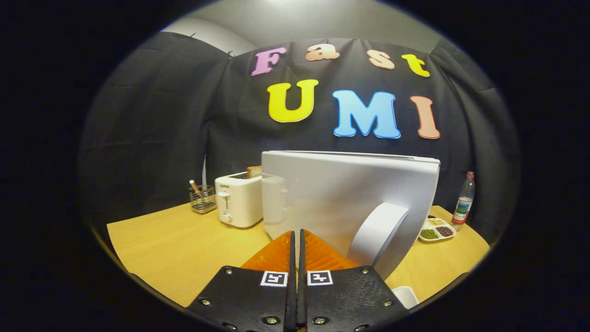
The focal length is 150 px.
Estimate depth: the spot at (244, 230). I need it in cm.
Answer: approx. 36.4cm
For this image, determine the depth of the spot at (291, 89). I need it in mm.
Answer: approx. 761mm
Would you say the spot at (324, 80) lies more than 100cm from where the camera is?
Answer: no
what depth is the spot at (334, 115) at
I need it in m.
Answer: approx. 0.702m
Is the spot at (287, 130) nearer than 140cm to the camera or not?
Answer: yes
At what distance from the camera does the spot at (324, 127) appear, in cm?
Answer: approx. 72.2cm
